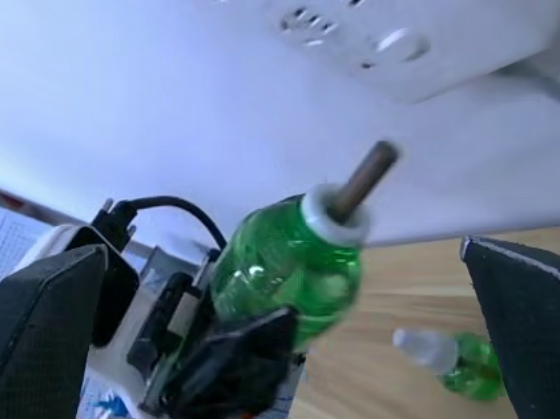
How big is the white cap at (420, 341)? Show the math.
Real span ≈ 4.2 cm
Edges: (396, 329), (456, 361)
Span in the image = √((456 - 396)² + (361 - 329)²) = 68 px
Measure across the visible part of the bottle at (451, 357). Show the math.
Real span ≈ 3.5 cm
Edges: (441, 380), (462, 333)
Span in the image = √((462 - 441)² + (380 - 333)²) = 51 px
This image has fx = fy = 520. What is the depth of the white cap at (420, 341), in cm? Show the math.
Depth = focal length × real span / span in the image = 520 × 4.2 / 68 = 32.1 cm
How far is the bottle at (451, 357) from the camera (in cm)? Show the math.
Depth = focal length × real span / span in the image = 520 × 3.5 / 51 = 35.7 cm
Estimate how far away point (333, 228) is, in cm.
16.9
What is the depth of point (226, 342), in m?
0.196
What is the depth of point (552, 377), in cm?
7.5
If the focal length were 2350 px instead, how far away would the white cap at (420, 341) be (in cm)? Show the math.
Depth = focal length × real span / span in the image = 2350 × 4.2 / 68 = 145.1 cm
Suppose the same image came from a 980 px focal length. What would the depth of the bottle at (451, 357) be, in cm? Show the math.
Depth = focal length × real span / span in the image = 980 × 3.5 / 51 = 67.3 cm
